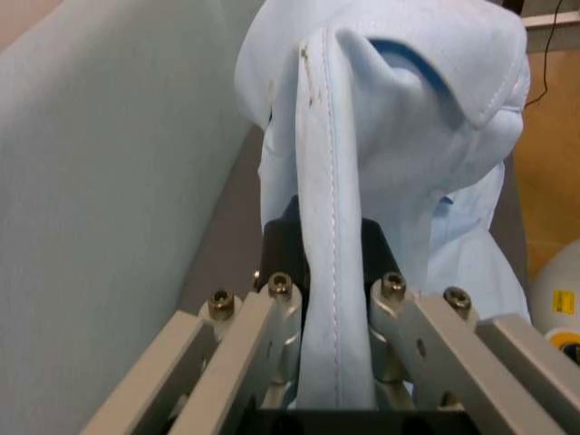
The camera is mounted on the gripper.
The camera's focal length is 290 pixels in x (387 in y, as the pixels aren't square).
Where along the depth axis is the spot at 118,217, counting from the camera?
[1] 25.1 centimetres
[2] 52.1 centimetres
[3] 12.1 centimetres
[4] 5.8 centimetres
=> 2
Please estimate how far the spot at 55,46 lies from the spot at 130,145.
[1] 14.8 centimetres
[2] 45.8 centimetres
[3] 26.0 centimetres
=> 1
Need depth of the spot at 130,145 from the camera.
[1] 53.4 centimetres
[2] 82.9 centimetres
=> 1
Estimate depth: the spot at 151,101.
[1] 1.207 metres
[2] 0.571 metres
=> 2
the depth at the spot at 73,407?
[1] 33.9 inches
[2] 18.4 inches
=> 2
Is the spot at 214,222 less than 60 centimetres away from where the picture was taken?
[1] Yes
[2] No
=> 2
